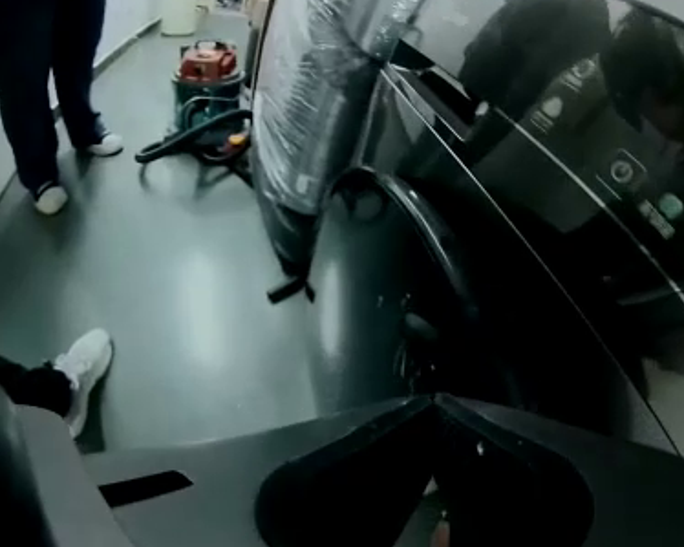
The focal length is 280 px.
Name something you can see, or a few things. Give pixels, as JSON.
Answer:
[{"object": "grey floor", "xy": [165, 275]}]

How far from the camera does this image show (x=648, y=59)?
4.6 cm

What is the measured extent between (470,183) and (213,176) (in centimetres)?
119.6

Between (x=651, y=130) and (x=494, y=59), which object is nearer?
(x=651, y=130)

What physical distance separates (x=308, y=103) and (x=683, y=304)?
0.68 m

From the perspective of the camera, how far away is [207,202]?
3.398 ft

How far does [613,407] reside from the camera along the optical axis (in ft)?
0.26

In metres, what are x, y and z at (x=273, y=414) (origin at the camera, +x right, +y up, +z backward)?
(-0.181, -0.340, -0.668)

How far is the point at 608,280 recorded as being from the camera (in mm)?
79

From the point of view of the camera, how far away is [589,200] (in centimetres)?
8.4

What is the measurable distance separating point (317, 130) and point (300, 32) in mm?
234

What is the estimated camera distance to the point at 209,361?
0.72m

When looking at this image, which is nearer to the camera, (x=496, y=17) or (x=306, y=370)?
(x=496, y=17)

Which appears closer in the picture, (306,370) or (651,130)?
(651,130)

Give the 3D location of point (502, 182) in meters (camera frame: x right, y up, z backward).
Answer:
(0.086, 0.052, -0.130)

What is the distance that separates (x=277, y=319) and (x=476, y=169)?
74.8cm

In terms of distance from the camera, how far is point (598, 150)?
7.6cm

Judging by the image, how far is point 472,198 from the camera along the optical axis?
153mm
